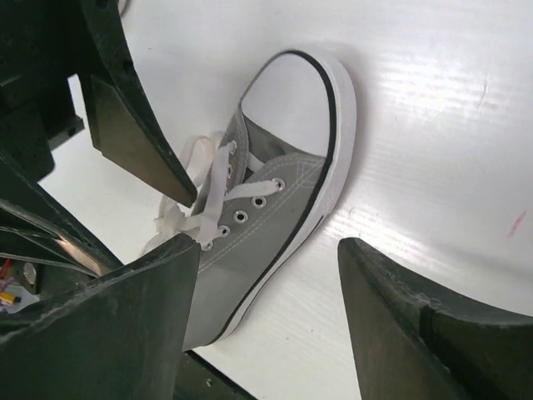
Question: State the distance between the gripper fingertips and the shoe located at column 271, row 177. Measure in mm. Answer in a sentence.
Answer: It's 80 millimeters.

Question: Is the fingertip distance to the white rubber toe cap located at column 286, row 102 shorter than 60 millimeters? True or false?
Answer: False.

